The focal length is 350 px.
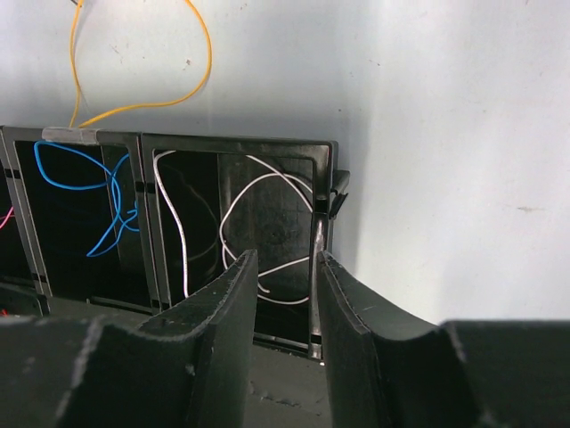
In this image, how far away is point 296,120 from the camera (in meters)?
0.262

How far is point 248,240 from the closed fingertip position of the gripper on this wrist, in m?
0.158

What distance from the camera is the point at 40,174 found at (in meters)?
0.268

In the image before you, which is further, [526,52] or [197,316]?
[526,52]

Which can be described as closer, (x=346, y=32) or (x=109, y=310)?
(x=346, y=32)

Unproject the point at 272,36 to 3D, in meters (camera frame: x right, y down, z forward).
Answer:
(-0.011, -0.129, 0.248)

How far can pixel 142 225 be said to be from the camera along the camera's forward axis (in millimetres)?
236

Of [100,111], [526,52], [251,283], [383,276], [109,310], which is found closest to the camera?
[251,283]

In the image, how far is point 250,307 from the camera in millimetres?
114

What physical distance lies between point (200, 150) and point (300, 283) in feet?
0.492

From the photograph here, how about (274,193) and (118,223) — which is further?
(118,223)

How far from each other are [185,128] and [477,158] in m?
0.224

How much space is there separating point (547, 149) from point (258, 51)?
0.205m

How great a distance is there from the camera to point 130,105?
30.2cm

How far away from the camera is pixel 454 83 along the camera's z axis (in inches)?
8.77

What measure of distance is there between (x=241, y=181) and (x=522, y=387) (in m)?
0.267

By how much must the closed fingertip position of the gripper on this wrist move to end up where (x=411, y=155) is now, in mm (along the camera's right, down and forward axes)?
(88, -60, 95)

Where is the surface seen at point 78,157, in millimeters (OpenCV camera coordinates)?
(-182, -51, 299)

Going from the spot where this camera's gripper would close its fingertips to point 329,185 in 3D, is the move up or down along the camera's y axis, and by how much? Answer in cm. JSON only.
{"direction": "up", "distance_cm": 3.3}

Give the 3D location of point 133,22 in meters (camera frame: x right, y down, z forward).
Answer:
(-0.125, -0.156, 0.277)

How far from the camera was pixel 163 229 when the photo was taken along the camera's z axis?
234 mm

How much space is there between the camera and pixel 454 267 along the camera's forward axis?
0.260 m

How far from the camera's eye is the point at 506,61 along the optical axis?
8.30 inches

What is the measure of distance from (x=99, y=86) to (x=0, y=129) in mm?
87

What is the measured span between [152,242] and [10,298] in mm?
332

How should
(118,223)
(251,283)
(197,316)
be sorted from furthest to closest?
(118,223) > (251,283) > (197,316)

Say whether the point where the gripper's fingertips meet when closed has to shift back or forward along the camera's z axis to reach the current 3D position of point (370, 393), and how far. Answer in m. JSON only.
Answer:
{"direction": "back", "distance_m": 0.091}
